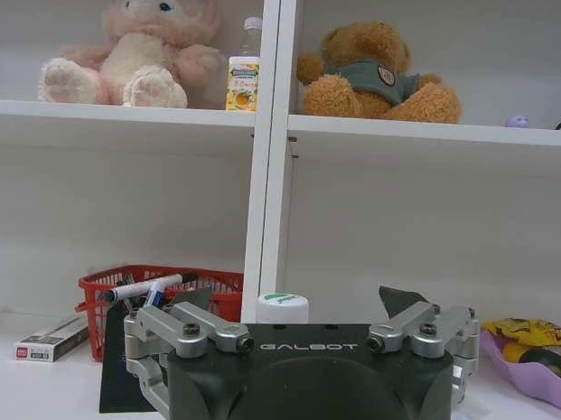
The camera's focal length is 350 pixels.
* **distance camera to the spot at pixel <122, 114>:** 421 mm
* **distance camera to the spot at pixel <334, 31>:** 614 mm
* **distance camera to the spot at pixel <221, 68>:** 553 mm
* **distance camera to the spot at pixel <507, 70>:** 621 mm
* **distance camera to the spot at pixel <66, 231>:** 670 mm
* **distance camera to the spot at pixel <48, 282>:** 672 mm
